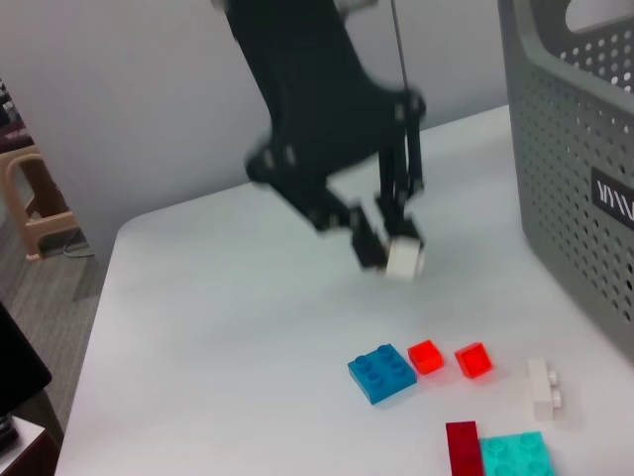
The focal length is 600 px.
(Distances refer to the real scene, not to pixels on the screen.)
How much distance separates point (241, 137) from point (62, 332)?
1488mm

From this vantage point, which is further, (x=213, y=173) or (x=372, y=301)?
(x=213, y=173)

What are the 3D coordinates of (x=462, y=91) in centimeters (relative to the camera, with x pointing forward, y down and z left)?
(68.0, -16.8, -15.7)

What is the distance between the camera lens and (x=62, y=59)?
23.49 inches

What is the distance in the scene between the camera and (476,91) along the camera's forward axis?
682 mm

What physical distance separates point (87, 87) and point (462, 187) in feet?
1.268

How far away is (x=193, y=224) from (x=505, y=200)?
30.8 centimetres

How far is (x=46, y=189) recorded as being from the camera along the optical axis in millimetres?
2319

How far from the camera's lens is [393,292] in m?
0.446

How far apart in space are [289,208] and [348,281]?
0.491 ft

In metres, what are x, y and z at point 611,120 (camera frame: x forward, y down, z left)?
(0.276, -0.055, -0.131)

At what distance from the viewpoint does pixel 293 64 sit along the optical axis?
30.3cm

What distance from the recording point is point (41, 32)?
0.581m

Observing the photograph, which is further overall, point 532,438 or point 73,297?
point 73,297

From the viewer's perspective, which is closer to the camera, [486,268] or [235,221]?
[486,268]

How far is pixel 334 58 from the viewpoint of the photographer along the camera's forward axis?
306mm

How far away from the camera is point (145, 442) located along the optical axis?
0.383 metres

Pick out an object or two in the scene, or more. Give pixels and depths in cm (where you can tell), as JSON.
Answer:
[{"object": "stool", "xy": [35, 198], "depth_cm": 236.5}, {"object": "small white block", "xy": [403, 259]}]
